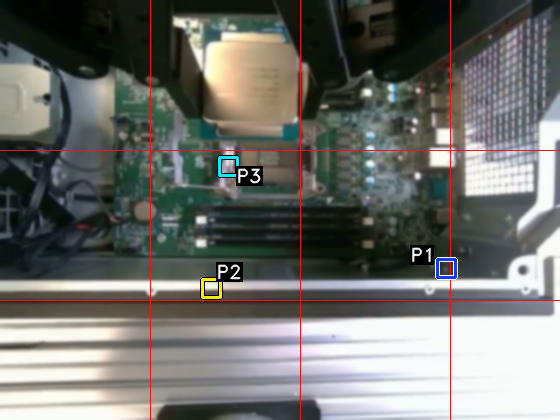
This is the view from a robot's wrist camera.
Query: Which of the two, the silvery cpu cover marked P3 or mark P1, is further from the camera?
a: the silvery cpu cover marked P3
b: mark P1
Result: a
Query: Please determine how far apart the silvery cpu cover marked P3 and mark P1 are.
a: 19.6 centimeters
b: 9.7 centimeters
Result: a
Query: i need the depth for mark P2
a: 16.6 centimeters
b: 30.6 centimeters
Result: a
